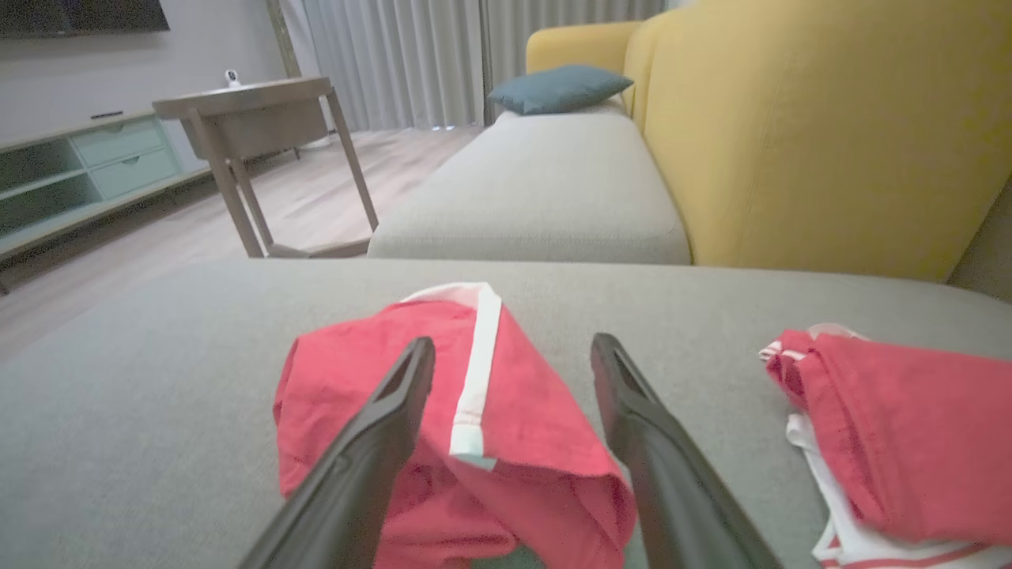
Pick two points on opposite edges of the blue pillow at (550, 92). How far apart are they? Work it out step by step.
True size ≈ 49.5 cm
Edge pixels: (502, 104), (620, 75)
Size in pixels = sqrt((620 - 502)^2 + (104 - 75)^2) = 122 px
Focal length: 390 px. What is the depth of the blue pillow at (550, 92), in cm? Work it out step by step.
Depth = focal length * true size / size in pixels = 390 * 49.5 / 122 = 158.2 cm
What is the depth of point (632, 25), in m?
2.346
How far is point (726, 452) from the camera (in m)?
0.230
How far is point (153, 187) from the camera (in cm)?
195.0
